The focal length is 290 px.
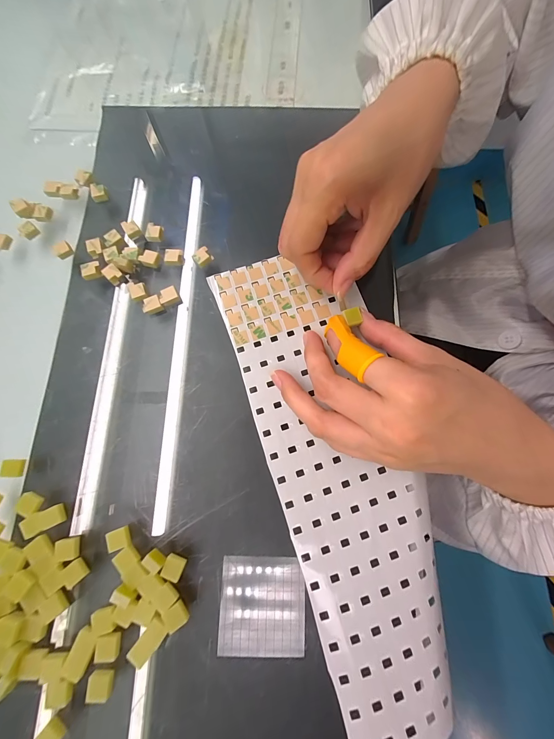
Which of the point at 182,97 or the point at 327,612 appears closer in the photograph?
the point at 327,612

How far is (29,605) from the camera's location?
0.541 feet

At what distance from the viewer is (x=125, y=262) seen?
0.670 feet

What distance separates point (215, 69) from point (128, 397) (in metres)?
0.866

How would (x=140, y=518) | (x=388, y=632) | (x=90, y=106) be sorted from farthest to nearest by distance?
(x=140, y=518) → (x=90, y=106) → (x=388, y=632)

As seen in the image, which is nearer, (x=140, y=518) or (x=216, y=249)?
(x=140, y=518)

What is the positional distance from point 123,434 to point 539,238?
3.327 ft

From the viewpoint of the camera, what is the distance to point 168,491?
2.510 feet

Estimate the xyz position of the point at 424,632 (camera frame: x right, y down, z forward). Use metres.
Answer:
(0.080, 0.141, 0.157)

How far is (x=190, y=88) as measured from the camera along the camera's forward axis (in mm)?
254

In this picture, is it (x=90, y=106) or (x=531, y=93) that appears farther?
(x=90, y=106)

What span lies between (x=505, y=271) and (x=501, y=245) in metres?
0.030

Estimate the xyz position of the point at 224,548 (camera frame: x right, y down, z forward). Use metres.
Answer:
(-0.376, 1.297, 2.162)

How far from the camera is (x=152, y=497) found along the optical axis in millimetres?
888

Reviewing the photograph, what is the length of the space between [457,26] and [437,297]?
245 mm

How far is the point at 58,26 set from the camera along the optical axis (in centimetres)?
65.3

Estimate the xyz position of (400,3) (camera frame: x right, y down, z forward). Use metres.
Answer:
(0.075, -0.224, 0.166)

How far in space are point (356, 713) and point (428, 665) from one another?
44 millimetres

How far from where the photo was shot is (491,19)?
14.7 cm

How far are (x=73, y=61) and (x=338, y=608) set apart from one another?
120.0 centimetres

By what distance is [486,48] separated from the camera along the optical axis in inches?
5.91

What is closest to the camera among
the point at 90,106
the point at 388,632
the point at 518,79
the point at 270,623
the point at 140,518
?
the point at 388,632

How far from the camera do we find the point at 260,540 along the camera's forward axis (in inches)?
89.90
